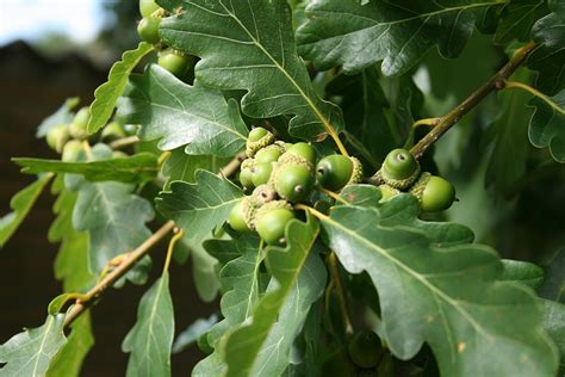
the scaly acorn cap @ x=401, y=181 depth - 461 mm.
the cluster of acorn @ x=284, y=183 distance to camera - 438 mm.
more distant: the brown stem @ x=467, y=104 or the green oak leaf @ x=99, y=168 - The green oak leaf.
